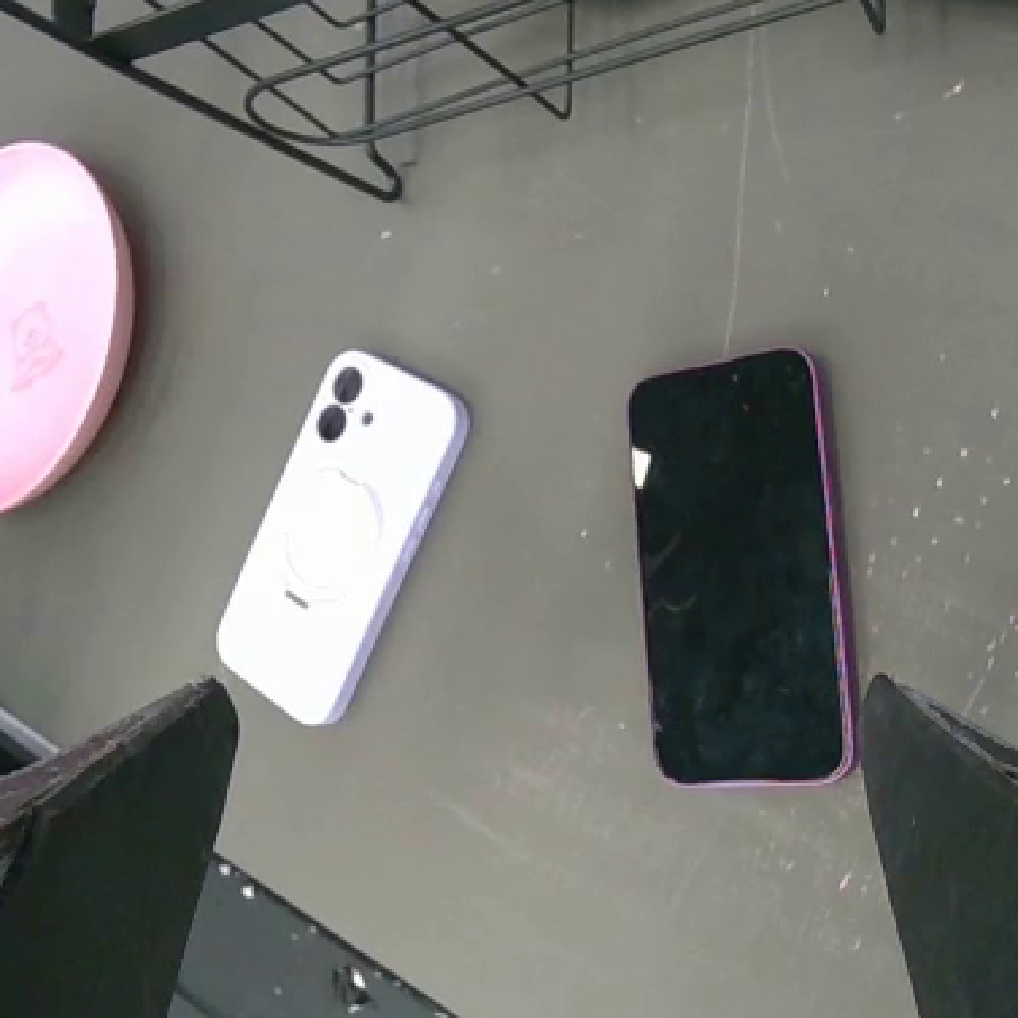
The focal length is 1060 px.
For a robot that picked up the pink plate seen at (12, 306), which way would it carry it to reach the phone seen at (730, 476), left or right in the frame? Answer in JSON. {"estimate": "right"}
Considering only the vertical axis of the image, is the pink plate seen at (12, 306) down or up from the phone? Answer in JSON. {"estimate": "up"}
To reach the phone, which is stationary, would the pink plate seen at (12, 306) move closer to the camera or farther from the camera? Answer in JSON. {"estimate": "closer"}
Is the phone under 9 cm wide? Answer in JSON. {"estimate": true}
